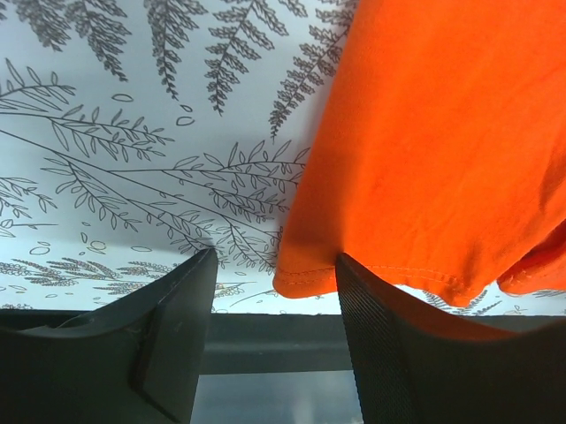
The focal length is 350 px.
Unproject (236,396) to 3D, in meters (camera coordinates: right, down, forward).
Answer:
(-0.041, 0.188, 0.357)

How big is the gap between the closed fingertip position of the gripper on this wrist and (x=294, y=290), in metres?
0.02

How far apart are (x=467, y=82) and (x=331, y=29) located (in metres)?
0.04

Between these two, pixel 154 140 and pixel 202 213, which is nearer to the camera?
pixel 154 140

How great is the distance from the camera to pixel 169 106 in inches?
3.70

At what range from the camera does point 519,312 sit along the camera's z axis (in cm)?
24.9

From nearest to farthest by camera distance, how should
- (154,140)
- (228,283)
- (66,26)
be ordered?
(66,26) → (154,140) → (228,283)

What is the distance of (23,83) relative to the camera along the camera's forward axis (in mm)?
85

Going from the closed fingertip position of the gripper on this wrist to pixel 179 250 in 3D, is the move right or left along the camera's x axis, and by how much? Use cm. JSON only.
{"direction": "left", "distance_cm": 4.0}

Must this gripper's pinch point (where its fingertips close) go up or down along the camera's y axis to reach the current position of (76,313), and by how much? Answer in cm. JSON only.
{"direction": "down", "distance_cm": 3.5}

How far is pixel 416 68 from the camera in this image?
0.285ft

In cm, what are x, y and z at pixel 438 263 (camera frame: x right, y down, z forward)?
(7.3, 2.2, 15.5)

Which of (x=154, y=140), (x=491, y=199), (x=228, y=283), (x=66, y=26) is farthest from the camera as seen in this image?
(x=228, y=283)

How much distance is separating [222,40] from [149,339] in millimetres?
70

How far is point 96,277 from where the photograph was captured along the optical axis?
15.9cm

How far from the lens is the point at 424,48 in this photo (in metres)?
0.08

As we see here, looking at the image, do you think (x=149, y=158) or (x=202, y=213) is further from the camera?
(x=202, y=213)

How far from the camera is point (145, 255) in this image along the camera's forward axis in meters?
0.15

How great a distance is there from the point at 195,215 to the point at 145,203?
0.73 inches

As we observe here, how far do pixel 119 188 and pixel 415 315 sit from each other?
0.10 metres

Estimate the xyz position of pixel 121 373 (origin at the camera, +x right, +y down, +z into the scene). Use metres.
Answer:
(-0.027, 0.028, 0.061)

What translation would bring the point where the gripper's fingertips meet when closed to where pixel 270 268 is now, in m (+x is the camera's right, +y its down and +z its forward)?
(-0.001, 0.007, 0.017)

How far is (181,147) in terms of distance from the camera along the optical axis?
0.10m

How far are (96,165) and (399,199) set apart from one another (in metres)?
0.10

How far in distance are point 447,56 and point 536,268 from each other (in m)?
0.12

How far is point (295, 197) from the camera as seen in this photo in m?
0.12

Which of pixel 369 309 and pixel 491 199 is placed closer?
pixel 369 309
